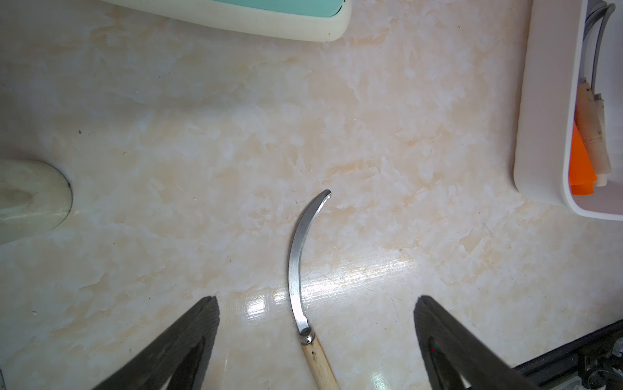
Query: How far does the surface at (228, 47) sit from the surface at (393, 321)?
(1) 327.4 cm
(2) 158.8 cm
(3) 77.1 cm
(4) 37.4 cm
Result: 4
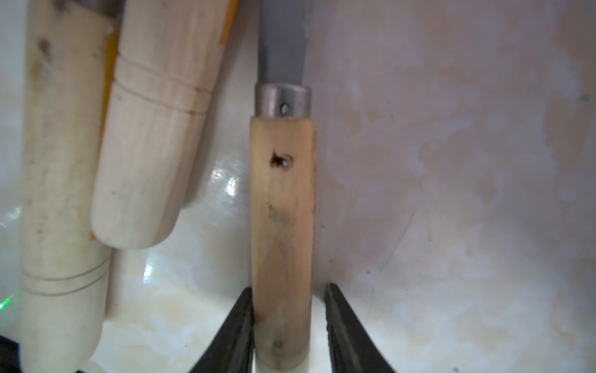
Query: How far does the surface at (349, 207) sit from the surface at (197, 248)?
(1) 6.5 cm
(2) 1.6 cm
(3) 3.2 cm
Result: 1
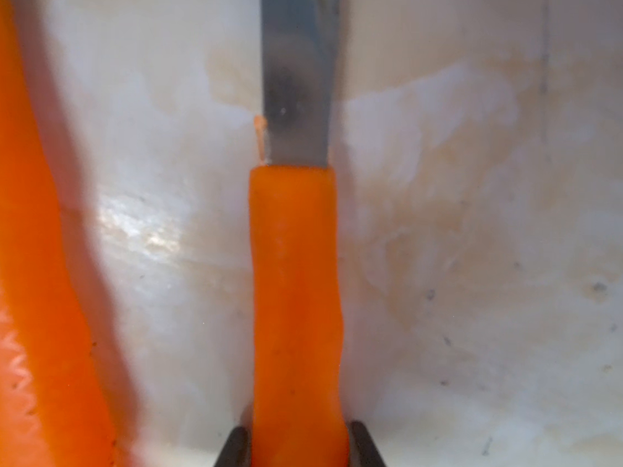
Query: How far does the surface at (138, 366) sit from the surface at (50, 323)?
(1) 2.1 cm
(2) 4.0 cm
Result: 1
